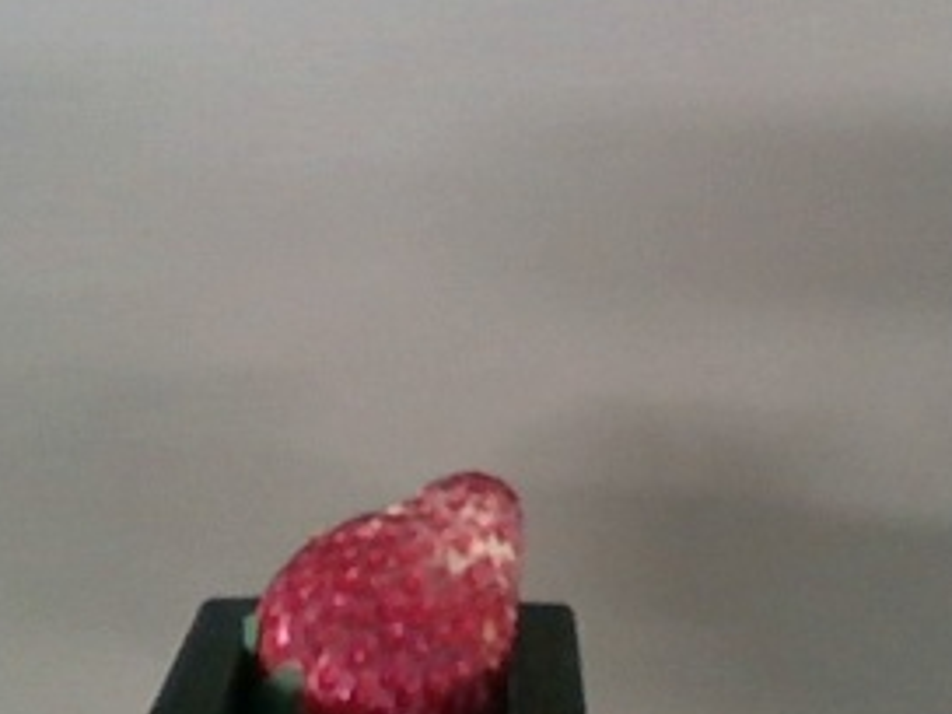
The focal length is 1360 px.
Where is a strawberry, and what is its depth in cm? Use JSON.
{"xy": [383, 631], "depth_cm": 13.9}
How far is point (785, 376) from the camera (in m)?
0.218
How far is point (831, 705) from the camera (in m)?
0.228
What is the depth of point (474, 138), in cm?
22.0
